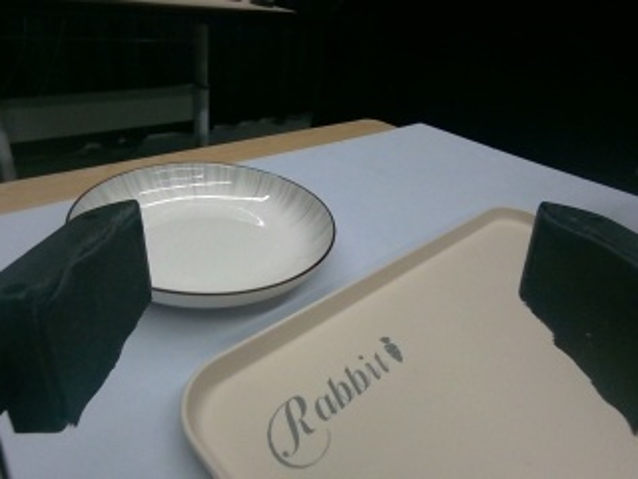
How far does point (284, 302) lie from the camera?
0.938ft

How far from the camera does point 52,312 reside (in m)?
0.060

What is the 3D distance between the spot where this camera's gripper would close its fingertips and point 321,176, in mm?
370

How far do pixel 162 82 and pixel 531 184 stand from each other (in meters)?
1.548

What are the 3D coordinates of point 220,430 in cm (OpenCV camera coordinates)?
(-4.6, 8.8, 19.9)

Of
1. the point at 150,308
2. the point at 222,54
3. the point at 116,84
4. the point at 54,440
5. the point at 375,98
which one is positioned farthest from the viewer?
the point at 222,54

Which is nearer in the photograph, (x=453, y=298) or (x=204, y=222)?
(x=453, y=298)

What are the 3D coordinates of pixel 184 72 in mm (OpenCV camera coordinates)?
(-536, -664, 1706)

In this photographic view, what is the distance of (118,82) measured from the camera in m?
1.585

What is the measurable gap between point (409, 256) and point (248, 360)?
157 mm

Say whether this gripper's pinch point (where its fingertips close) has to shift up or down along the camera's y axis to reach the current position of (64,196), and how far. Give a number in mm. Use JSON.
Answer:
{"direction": "up", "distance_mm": 35}

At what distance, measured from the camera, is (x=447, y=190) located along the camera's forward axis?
1.594 ft

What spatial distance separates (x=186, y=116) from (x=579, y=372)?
1748 millimetres

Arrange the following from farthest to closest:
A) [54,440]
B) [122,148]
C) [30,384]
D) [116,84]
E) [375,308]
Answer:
[122,148]
[116,84]
[375,308]
[54,440]
[30,384]

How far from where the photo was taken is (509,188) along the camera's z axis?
0.511m

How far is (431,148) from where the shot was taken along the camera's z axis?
1.976 ft

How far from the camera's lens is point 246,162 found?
0.479 meters

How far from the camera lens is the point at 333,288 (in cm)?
30.7

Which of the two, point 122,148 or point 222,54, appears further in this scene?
point 222,54

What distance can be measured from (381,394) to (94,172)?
14.90 inches

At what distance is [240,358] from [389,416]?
0.082 m

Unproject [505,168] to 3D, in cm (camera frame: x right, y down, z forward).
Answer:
(24.3, -9.2, 57.1)

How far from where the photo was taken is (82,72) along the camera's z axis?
150.1 centimetres

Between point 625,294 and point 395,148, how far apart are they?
20.88 inches

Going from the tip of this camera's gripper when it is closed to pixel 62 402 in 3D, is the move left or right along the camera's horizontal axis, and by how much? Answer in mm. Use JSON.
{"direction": "left", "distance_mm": 40}

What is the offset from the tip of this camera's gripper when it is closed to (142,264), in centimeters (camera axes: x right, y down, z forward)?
(-3.8, 1.0, -2.1)

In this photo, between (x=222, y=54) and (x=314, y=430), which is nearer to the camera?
(x=314, y=430)
